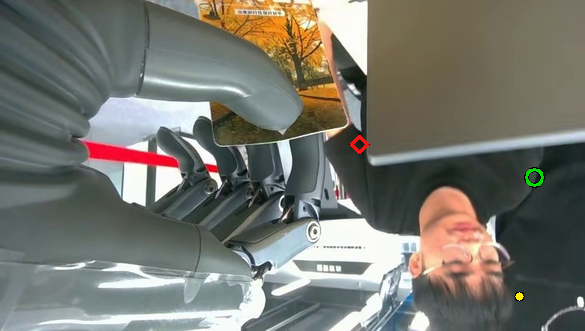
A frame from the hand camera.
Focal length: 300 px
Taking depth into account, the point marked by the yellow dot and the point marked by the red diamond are 55.8 centimeters apart.
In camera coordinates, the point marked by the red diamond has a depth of 78.6 centimeters.
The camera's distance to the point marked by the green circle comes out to 76.1 centimeters.
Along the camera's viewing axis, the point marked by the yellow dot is 74.4 centimeters out.
